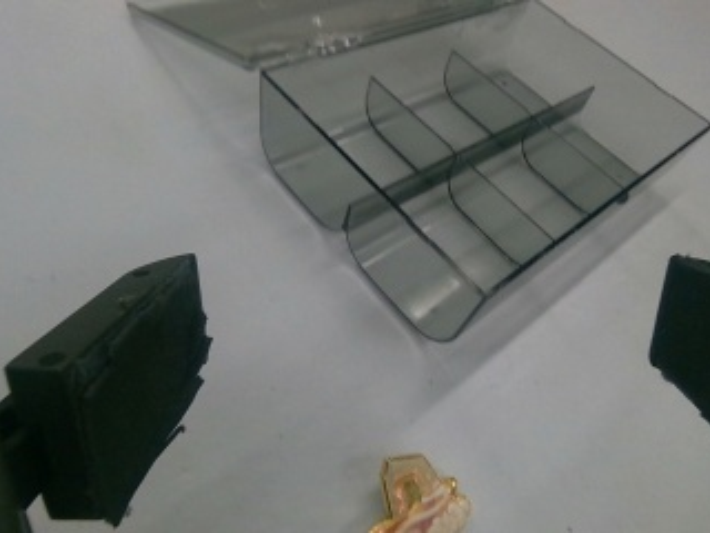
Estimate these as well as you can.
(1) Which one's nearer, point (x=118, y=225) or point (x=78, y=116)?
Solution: Point (x=118, y=225)
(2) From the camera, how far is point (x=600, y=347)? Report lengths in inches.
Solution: ~7.8 inches
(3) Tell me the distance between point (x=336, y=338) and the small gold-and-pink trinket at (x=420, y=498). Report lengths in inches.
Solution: ~2.4 inches
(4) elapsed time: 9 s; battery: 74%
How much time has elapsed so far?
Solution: So far, 9 seconds have elapsed.
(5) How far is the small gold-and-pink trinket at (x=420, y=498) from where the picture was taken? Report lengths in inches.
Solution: ~5.7 inches
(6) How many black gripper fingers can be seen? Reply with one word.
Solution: Two
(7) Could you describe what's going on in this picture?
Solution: A see-through grey organizer with dividers sits on a white surface, and it looks empty. A small shiny gold and pink ornament lies nearer the camera, partly cut off by the bottom edge. Two dark gripper fingers reach in from the left and right sides.
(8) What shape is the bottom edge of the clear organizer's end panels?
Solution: Rounded, like a U
